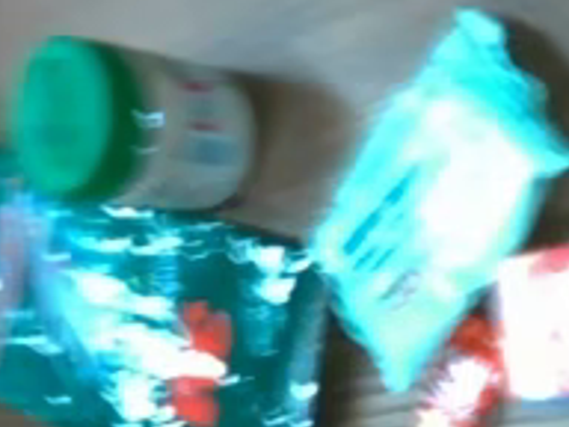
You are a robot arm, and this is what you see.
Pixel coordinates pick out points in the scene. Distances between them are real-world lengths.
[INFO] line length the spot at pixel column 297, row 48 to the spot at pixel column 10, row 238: 20.3 cm
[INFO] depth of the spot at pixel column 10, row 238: 54.3 cm
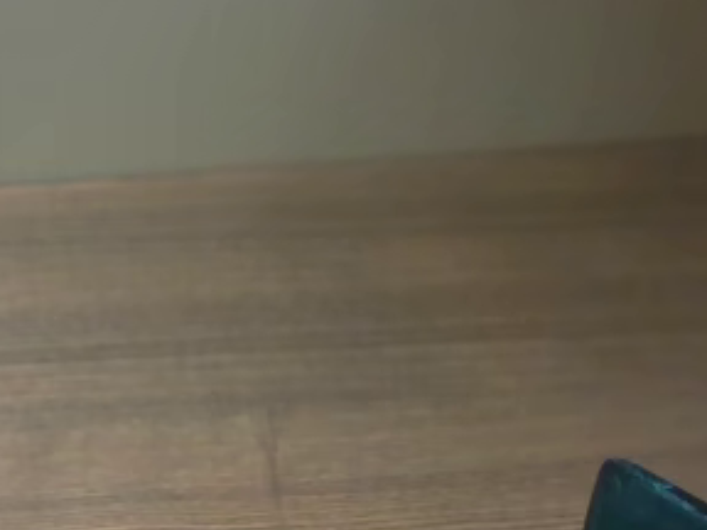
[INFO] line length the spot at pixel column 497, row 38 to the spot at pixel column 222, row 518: 44.0 cm
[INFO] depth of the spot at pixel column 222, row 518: 32.3 cm
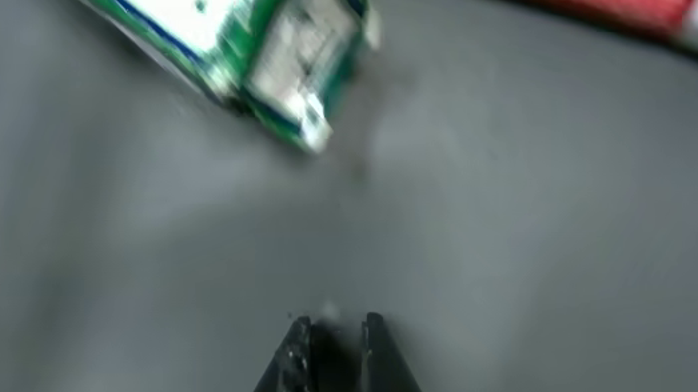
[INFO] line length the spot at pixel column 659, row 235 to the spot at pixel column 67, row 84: 13.3 cm
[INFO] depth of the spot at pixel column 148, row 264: 9.4 cm
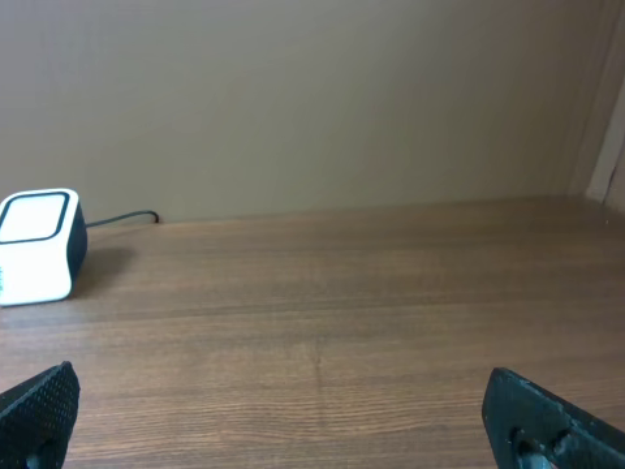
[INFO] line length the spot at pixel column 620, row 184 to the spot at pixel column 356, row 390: 55.7 cm
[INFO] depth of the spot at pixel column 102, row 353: 36.1 cm
